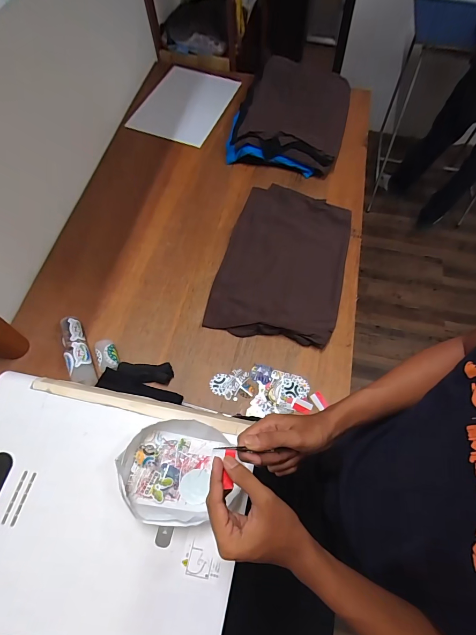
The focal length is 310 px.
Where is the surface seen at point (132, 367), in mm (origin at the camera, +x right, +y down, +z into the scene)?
(-254, 131, 771)

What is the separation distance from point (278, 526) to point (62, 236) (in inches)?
41.68

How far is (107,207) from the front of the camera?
1.100 metres

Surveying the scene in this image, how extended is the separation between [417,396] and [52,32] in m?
1.293

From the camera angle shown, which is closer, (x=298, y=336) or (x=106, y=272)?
(x=298, y=336)

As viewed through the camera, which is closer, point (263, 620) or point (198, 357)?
point (263, 620)

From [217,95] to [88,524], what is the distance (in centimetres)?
159.2

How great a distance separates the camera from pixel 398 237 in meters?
2.146

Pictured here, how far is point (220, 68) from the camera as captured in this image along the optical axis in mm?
1496

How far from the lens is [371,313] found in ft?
5.865

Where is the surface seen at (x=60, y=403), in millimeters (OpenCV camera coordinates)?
(-319, 162, 570)

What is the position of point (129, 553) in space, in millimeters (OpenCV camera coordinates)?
(-171, 374, 447)

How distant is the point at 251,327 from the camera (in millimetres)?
811

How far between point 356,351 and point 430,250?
0.971m

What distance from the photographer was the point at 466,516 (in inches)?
9.23

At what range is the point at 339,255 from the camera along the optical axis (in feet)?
3.166

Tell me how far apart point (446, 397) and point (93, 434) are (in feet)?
1.801

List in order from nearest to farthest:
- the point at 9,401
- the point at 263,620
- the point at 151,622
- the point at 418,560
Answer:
1. the point at 418,560
2. the point at 151,622
3. the point at 263,620
4. the point at 9,401

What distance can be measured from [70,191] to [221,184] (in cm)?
51.5

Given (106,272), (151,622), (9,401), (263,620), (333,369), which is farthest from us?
(106,272)

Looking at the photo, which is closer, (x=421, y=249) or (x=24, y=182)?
(x=24, y=182)

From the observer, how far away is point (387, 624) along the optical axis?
0.843 ft

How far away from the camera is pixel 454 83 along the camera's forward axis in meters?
1.812
